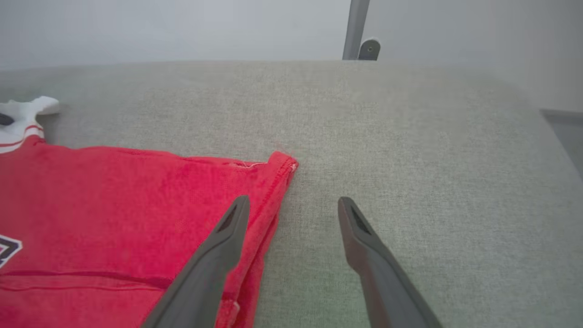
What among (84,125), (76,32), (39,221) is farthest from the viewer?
(76,32)

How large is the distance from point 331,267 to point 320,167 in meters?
0.082

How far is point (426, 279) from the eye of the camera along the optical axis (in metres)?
0.151

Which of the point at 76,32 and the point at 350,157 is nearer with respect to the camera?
the point at 350,157

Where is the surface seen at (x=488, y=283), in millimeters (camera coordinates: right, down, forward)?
(138, 83, 149)

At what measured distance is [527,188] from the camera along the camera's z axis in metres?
0.188

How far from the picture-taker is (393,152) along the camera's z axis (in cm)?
20.9

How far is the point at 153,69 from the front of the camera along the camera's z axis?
305 millimetres

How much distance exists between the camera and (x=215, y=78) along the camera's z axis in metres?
0.283

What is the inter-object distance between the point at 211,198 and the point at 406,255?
0.152 meters

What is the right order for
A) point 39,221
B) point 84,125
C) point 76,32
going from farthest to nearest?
1. point 76,32
2. point 84,125
3. point 39,221

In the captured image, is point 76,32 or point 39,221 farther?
point 76,32

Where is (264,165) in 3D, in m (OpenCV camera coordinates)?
(-0.021, 0.001, 0.190)

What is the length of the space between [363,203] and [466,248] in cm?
8.0

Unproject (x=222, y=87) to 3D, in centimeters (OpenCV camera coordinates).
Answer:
(-8.2, -9.3, 27.0)

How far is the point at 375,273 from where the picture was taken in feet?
0.223

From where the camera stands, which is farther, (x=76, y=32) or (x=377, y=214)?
(x=76, y=32)

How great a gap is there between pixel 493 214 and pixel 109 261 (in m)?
0.292

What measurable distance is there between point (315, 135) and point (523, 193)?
0.617ft

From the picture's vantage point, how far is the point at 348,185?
0.623 ft

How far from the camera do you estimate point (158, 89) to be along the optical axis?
0.272 m

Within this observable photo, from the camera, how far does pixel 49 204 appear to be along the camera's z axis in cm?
17.3

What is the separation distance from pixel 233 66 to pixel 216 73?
0.025 m
